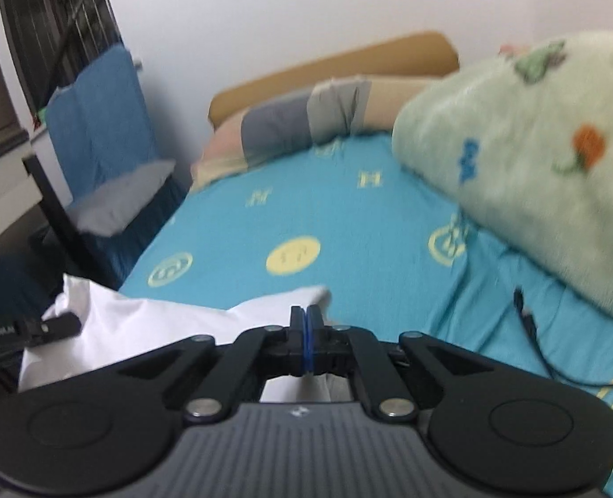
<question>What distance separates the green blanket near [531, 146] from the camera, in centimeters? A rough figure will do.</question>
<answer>Roughly 25cm.</answer>
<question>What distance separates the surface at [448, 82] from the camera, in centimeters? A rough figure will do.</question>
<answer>Roughly 38cm.</answer>
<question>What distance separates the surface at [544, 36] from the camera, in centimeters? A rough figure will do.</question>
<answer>Roughly 72cm.</answer>
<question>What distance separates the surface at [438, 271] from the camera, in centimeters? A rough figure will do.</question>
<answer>Roughly 31cm.</answer>
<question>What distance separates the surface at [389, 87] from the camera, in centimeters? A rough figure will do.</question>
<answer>Roughly 66cm.</answer>
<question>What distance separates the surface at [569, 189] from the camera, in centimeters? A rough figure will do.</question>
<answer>Roughly 22cm.</answer>
